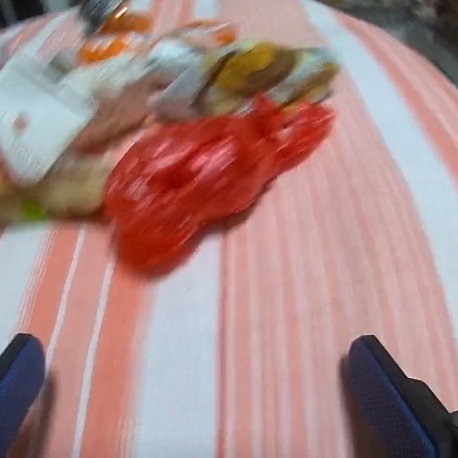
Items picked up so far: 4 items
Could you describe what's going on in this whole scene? A pink and white striped cloth covers a surface, with a cluster of crumpled plastic and wrapper-like items, including a bright red one, toward the upper left. Two dark gripper fingers reach in from the bottom corners, and the near part of the cloth is clear. The picture is somewhat blurry.
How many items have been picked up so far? 4 items
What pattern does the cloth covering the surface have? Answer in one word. Striped
How wide do my fingers need to spread to hold the red plastic bag at 199,184? Roughly is fine. Tell me briefly. 44 millimeters, roughly.
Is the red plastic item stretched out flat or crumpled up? Crumpled up
